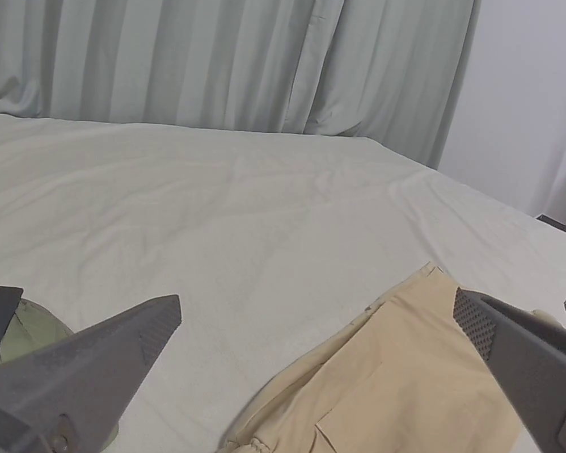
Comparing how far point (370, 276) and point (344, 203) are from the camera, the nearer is point (370, 276).
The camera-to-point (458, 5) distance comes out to 1371 mm.
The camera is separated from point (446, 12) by 1372 mm.
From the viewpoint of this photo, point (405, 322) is 374 mm away.
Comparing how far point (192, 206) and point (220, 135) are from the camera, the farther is point (220, 135).
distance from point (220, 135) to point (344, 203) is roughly 578 mm
